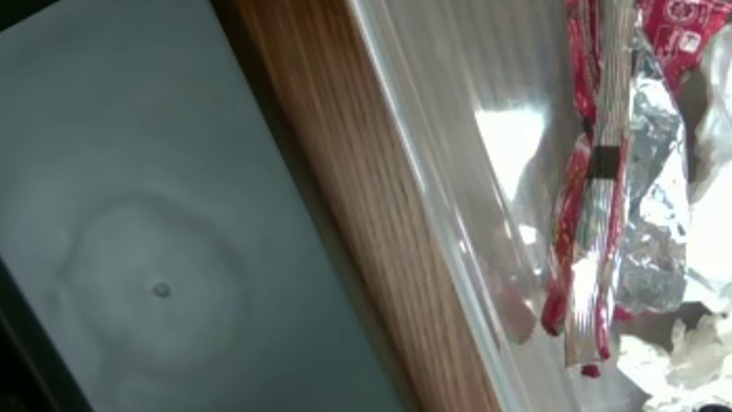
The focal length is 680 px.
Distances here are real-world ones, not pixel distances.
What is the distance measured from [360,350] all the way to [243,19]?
0.145m

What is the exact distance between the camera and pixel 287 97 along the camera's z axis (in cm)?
26.5

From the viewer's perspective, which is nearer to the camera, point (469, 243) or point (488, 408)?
point (469, 243)

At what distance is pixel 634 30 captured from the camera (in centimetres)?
19.1

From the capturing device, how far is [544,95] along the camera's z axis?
0.823ft

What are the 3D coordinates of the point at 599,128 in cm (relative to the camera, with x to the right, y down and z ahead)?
(6.7, -2.2, 19.6)

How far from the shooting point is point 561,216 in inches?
8.47

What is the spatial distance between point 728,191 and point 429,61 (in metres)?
0.110

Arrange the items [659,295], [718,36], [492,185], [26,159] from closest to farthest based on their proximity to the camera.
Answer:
[718,36] → [659,295] → [492,185] → [26,159]

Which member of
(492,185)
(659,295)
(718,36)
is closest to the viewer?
(718,36)

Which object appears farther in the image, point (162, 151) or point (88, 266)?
point (88, 266)

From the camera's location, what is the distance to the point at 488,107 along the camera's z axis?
0.255 m

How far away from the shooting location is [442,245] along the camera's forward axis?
0.888 feet

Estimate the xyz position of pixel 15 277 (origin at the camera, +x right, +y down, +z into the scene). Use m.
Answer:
(-0.160, 0.032, 0.308)

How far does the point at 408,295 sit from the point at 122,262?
4.96 inches

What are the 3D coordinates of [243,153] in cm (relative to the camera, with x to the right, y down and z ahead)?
(-4.9, -2.1, 27.4)

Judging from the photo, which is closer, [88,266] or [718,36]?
[718,36]

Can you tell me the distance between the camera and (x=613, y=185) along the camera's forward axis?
19.6 centimetres

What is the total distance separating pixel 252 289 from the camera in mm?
293

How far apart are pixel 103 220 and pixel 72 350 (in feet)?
0.229

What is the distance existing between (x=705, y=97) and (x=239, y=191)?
17.4 cm

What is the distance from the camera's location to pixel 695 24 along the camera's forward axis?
0.651ft

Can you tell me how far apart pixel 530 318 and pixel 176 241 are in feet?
0.497
